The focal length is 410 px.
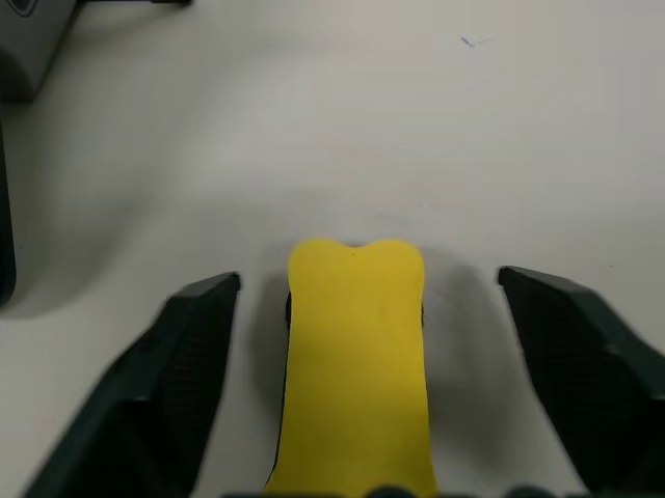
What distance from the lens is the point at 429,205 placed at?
12.5 centimetres

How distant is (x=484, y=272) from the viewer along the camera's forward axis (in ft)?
0.375

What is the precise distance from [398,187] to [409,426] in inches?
2.85

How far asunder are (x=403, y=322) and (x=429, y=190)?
5.1 cm

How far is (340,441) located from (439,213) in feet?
0.238

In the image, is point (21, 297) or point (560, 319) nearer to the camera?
point (560, 319)

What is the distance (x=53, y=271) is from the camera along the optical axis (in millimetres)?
116

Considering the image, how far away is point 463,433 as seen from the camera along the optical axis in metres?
0.094

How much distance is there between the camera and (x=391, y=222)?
4.83 inches

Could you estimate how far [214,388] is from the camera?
8.0 centimetres

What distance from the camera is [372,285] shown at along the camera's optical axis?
96 millimetres

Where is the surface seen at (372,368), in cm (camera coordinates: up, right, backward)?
(-2.5, 1.0, -8.6)

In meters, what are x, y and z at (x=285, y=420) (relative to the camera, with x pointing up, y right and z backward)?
(-0.035, -0.009, -0.084)

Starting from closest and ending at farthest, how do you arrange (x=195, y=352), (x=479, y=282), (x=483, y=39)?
(x=195, y=352) → (x=479, y=282) → (x=483, y=39)

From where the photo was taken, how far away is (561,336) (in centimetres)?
7.7

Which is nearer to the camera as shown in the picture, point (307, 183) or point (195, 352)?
point (195, 352)
